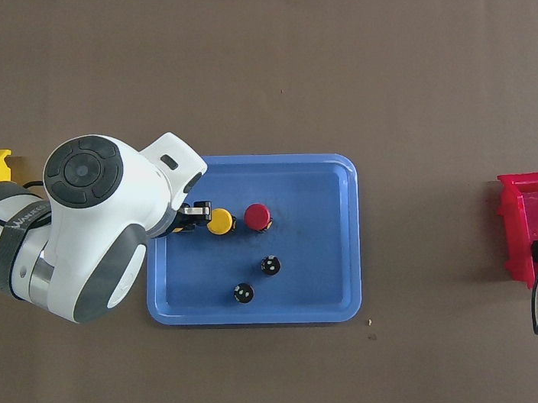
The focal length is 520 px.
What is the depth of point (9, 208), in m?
0.49
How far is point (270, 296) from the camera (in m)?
0.84
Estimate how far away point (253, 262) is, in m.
0.84
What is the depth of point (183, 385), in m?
0.82
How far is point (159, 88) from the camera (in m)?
0.88
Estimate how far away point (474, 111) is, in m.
0.88
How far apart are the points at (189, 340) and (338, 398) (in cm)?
25.2
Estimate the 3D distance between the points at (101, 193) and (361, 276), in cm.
48.9
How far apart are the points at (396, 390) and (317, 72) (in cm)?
53.2
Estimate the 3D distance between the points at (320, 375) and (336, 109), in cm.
43.3
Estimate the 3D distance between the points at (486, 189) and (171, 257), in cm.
52.4
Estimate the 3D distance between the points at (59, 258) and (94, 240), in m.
0.04
